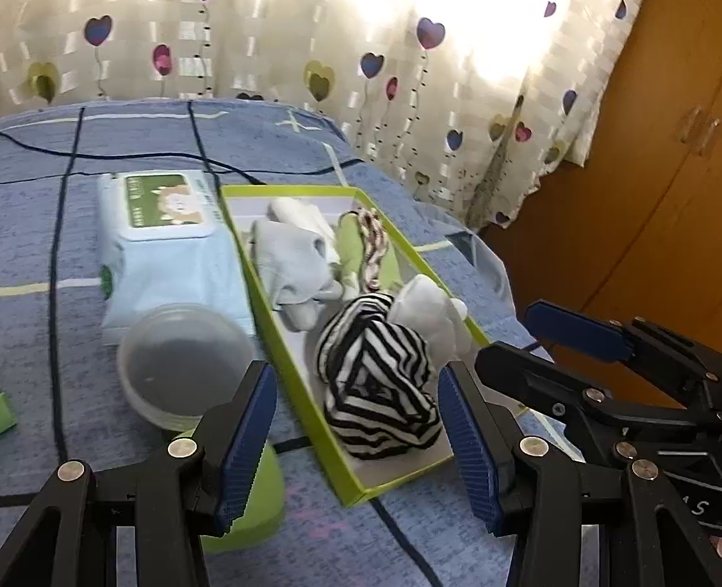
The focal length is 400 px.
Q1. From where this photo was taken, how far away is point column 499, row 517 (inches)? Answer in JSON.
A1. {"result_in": 2.6}

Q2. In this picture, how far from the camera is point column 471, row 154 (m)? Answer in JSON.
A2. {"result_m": 0.872}

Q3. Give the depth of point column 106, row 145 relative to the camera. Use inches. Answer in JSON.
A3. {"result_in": 15.0}

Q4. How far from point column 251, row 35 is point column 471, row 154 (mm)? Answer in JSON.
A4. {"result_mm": 580}

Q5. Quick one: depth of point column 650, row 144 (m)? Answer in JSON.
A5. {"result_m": 0.705}

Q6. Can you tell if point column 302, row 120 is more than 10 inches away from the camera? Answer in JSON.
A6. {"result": true}

